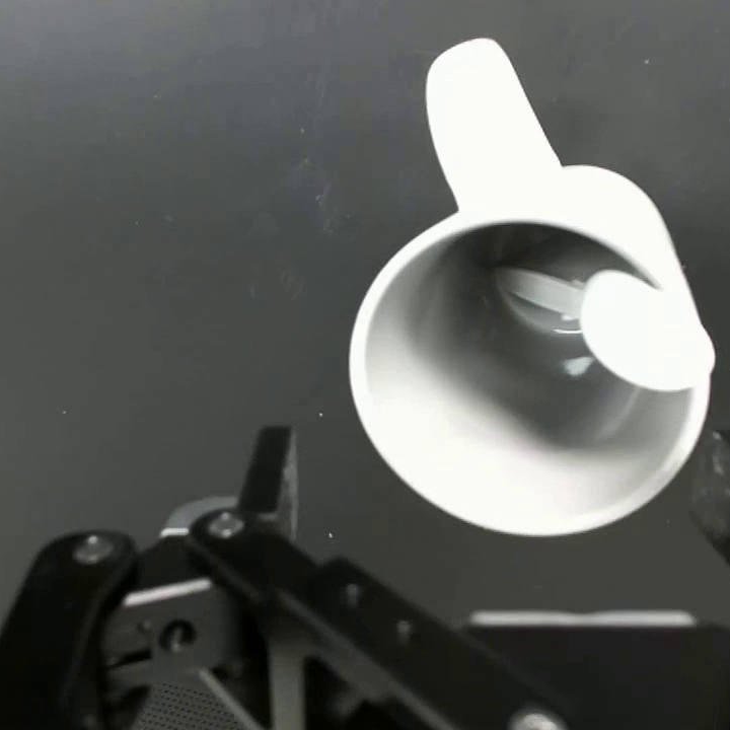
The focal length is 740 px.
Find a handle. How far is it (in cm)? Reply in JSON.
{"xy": [498, 155], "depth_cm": 19.0}
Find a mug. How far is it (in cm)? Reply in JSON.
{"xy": [533, 356], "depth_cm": 29.4}
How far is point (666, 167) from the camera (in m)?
0.27
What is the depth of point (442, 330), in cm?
24.8
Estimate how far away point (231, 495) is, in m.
0.40
